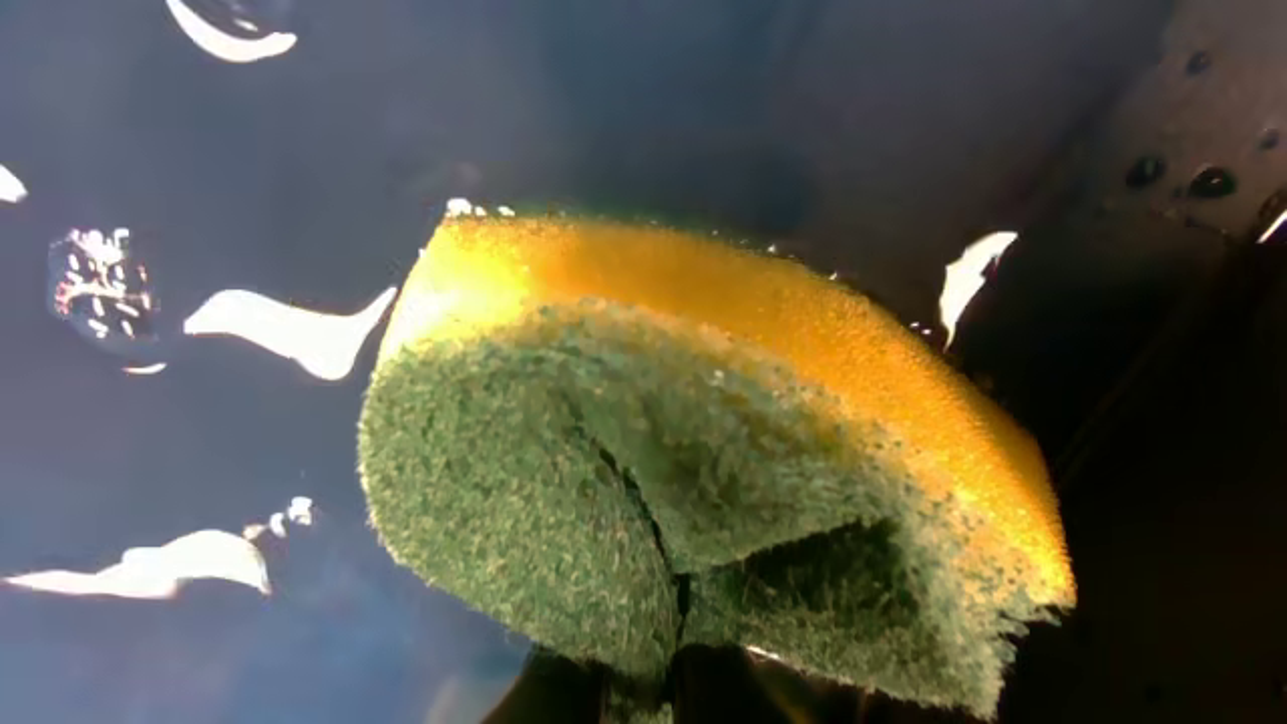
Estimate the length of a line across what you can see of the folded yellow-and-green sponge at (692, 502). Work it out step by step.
True span ~ 4.7 cm
Opposite edges: (578, 660), (847, 290)
Span in pixels = sqrt((847 - 578)**2 + (660 - 290)**2) = 457 px
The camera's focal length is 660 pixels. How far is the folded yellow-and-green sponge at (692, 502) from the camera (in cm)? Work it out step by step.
Distance from the camera = focal length * true span / span in pixels = 660 * 4.7 / 457 = 6.8 cm
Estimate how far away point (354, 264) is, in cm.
7.9
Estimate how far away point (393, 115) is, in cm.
7.1
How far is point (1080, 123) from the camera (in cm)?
7.1
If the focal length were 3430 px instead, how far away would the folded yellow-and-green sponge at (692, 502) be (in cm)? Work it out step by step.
Distance from the camera = focal length * true span / span in pixels = 3430 * 4.7 / 457 = 35.3 cm
